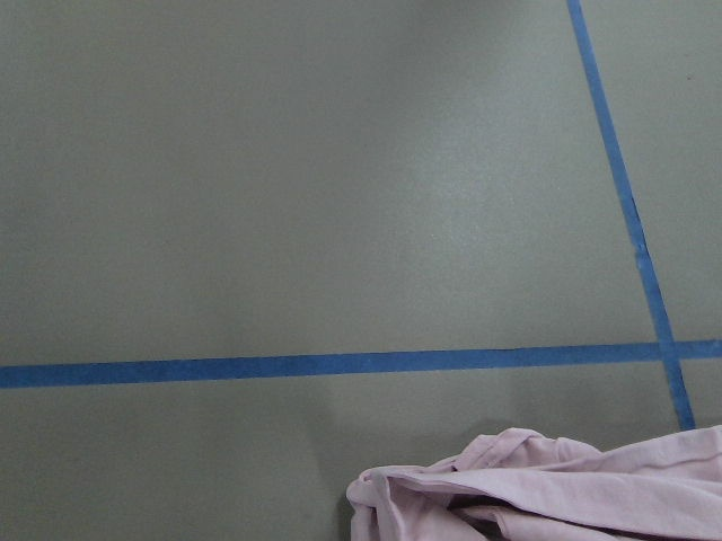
Between point (63, 317) and point (63, 35), the one lying at greater depth is point (63, 35).
Measured from the camera, point (239, 263) is 267 mm away.
The vector from point (52, 416) to point (63, 317) has a length of 46 mm.
The distance from point (372, 54) to point (399, 519) is 262 mm.
Judging by eye, point (372, 54) is 325 mm from the camera.
